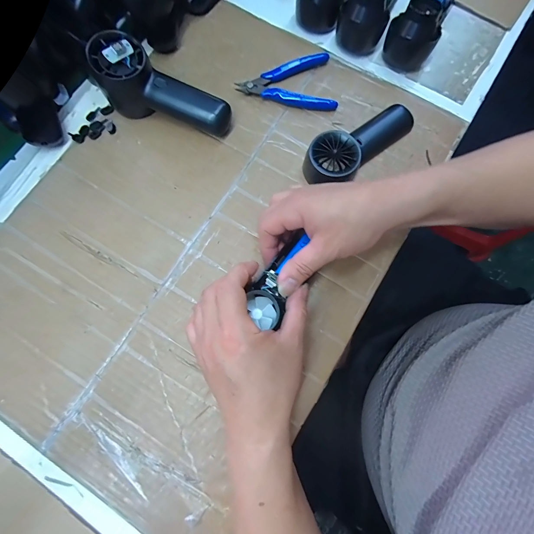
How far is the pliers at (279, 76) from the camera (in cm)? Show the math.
Opposite edges: (235, 84), (338, 105)
Actual span across the view ≈ 13.0 cm
Span in the image = √((338 - 235)² + (105 - 84)²) = 105 px
Focal length ≈ 270 px
Distance from the camera = focal length · actual span / span in the image = 270 · 13.0 / 105 = 33.4 cm
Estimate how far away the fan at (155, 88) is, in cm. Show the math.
Opposite edges: (87, 41), (224, 136)
Actual span across the view ≈ 19.0 cm
Span in the image = √((224 - 87)² + (136 - 41)²) = 167 px
Distance from the camera = focal length · actual span / span in the image = 270 · 19.0 / 167 = 30.7 cm
